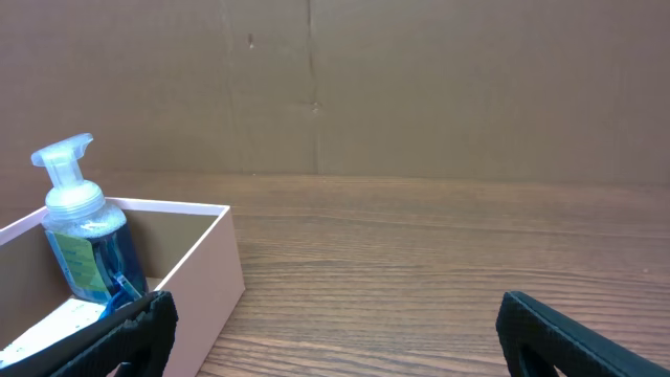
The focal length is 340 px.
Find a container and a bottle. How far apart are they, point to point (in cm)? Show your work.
Container: pixel (205, 282), depth: about 28.3 cm
Bottle: pixel (83, 236), depth: about 29.9 cm
Offset across the image: about 12.1 cm
Depth offset = 29.9 - 28.3 = 1.6 cm
Distance = sqrt(offset across the image^2 + depth offset^2) = sqrt(12.1^2 + 1.6^2) = 12.2 cm
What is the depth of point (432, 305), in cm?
34.3
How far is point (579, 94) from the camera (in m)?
0.532
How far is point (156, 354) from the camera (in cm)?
8.7
